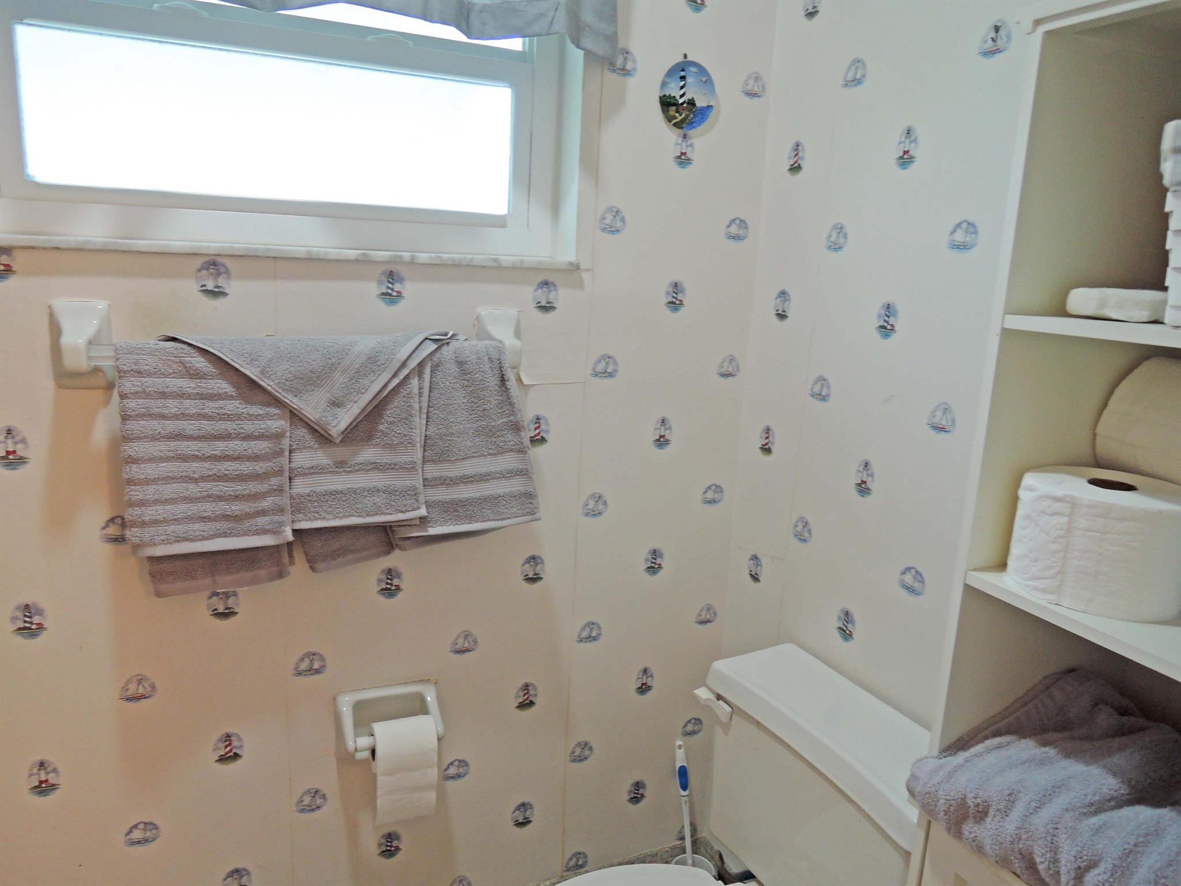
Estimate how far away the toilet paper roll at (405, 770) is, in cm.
143.0
